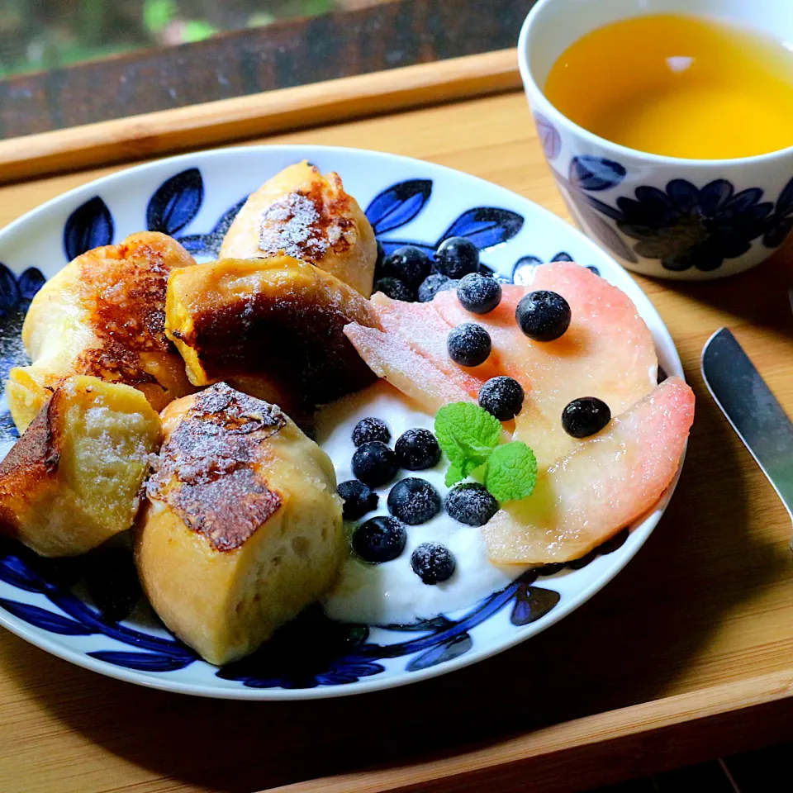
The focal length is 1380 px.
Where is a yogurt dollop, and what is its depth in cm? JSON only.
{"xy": [397, 575], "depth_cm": 36.5}
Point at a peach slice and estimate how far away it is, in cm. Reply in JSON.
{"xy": [571, 358], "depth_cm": 39.9}
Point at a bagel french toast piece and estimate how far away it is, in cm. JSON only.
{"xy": [236, 524], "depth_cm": 33.8}
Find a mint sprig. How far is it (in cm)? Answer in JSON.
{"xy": [483, 448], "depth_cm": 37.3}
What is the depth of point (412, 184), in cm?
46.0
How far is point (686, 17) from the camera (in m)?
0.46
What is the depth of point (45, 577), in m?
0.36
